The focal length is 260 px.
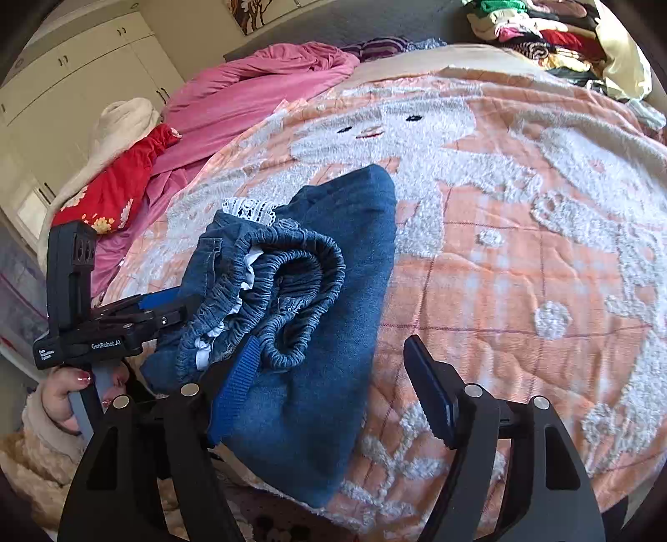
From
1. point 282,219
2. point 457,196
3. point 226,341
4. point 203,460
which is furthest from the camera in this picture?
point 282,219

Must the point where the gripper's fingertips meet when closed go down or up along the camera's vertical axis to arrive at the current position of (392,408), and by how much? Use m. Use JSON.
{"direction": "down", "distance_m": 0.033}

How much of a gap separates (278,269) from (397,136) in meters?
0.24

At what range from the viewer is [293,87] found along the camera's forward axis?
716 millimetres

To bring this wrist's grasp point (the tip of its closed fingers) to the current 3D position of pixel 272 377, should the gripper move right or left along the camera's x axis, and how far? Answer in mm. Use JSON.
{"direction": "left", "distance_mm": 36}

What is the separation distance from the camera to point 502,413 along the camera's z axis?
0.06m

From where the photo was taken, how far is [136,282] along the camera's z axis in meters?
0.36

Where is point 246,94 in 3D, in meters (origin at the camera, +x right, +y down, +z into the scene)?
(-0.272, -0.576, 0.635)

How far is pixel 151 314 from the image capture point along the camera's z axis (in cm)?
14.5

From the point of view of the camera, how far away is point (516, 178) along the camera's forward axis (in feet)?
0.53

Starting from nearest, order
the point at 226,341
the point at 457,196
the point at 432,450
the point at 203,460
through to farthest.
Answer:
1. the point at 203,460
2. the point at 432,450
3. the point at 226,341
4. the point at 457,196

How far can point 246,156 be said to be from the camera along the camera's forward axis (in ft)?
1.76

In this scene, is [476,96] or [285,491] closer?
[285,491]

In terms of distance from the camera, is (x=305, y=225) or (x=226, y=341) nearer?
(x=226, y=341)

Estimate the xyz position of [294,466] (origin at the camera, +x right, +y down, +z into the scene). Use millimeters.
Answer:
(-20, 105, 109)

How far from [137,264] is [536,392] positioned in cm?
58.4

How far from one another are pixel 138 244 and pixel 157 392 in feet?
1.57

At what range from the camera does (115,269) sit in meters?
0.53

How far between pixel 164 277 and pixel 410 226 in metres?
0.32

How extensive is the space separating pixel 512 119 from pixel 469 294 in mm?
273

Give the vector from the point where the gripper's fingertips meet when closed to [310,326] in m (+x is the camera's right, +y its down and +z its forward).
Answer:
(-0.012, -0.009, 0.002)

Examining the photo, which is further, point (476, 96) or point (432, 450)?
point (476, 96)

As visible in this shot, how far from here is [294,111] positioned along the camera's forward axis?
588 millimetres

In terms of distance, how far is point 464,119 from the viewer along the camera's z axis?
266 millimetres

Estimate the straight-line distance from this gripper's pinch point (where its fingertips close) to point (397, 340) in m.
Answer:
0.04

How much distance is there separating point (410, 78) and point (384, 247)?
25.63 inches

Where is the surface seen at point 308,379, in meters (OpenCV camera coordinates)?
(-0.013, 0.060, 0.137)
